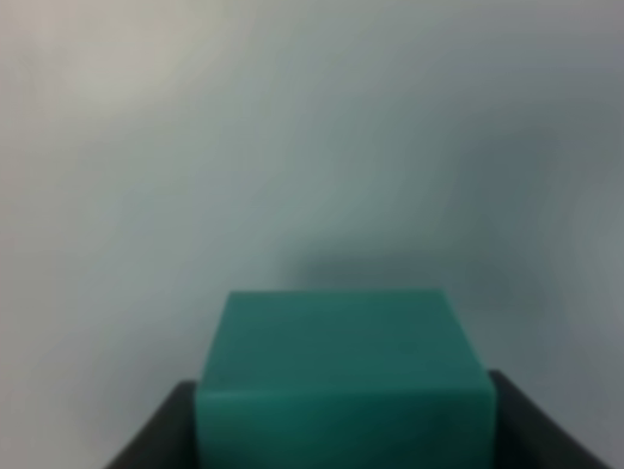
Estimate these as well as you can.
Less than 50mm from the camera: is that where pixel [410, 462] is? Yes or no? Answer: No
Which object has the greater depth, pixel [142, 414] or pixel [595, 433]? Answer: Pixel [142, 414]
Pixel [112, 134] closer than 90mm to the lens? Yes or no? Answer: No
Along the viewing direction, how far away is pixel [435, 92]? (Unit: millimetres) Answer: 178mm
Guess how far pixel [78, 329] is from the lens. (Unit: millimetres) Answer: 183mm
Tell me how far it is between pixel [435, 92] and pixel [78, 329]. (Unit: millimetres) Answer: 106mm
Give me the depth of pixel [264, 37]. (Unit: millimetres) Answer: 171mm
